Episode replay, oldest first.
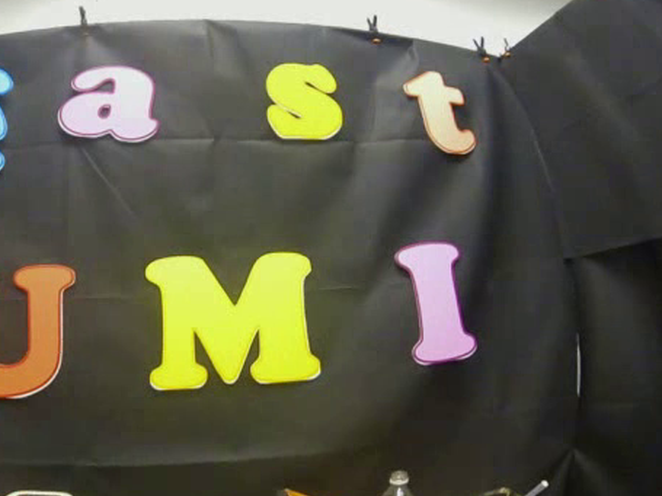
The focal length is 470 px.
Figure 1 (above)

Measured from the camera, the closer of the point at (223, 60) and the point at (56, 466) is the point at (56, 466).
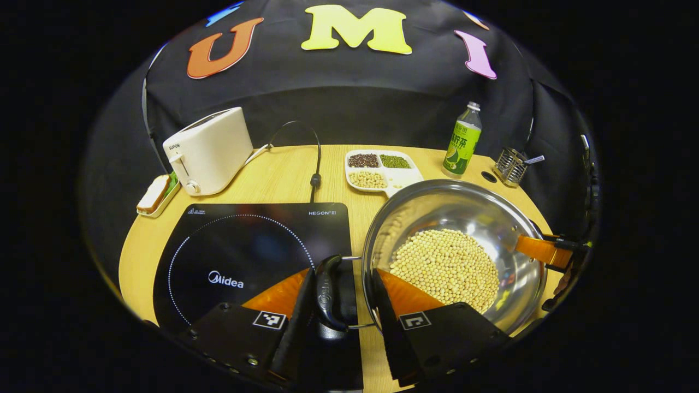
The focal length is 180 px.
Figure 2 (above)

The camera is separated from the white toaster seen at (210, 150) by 9.2 in.
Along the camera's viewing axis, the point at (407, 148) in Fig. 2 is 17.6 in out.
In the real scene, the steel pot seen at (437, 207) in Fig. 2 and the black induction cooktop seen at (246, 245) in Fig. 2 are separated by 9.7 in, point to point.
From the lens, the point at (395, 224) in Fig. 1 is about 40.4 in away.
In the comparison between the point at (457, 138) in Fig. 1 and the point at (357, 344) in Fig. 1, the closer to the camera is the point at (357, 344) in Fig. 1.
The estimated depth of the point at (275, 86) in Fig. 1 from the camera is 40.8 in.
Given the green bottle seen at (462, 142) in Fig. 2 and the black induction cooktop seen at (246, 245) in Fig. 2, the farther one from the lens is the green bottle.
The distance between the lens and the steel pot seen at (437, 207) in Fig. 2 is 8.6 in.
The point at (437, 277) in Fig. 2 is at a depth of 6.4 in.
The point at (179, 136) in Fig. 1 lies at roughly 36.0 in from the camera.
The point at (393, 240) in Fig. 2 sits 7.7 in from the camera.
